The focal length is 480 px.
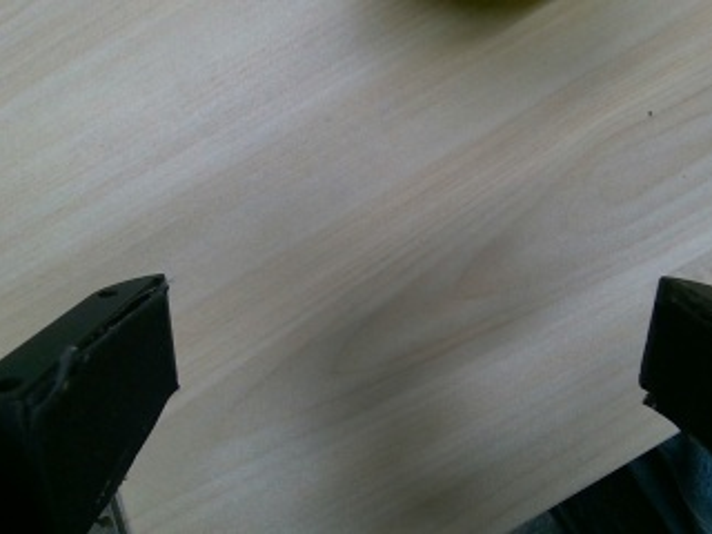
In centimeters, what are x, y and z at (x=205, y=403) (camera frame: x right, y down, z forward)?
(-4.5, 4.1, 14.4)

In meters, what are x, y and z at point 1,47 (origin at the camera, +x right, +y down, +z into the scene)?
(-0.106, -0.065, 0.144)

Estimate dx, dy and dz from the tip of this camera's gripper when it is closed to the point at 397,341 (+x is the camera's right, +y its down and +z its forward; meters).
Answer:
(0.001, 0.014, 0.030)

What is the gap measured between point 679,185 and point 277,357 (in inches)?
5.12

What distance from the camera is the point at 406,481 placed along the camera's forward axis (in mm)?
143

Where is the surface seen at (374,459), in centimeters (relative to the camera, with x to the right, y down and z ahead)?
(0.6, 5.7, 14.3)

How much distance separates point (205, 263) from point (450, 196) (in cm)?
7.5

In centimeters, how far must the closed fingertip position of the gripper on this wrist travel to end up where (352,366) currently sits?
3.9

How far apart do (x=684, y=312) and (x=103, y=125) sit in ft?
0.503

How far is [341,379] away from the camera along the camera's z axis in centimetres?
14.3

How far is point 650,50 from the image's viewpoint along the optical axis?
14.1 centimetres

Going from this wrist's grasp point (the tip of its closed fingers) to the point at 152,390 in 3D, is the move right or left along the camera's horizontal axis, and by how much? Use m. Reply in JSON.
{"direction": "left", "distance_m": 0.047}

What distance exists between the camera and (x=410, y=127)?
0.467 ft

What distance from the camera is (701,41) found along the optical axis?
0.141m

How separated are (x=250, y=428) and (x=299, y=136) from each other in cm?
8.8

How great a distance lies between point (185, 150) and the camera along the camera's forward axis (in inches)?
5.65

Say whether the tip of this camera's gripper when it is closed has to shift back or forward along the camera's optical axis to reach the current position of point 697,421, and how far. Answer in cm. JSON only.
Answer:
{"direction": "back", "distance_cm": 3.5}

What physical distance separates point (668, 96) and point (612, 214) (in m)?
0.039

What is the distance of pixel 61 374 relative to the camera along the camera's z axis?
0.207 ft

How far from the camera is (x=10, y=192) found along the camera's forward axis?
0.474 feet

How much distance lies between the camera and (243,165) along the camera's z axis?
14.3 centimetres
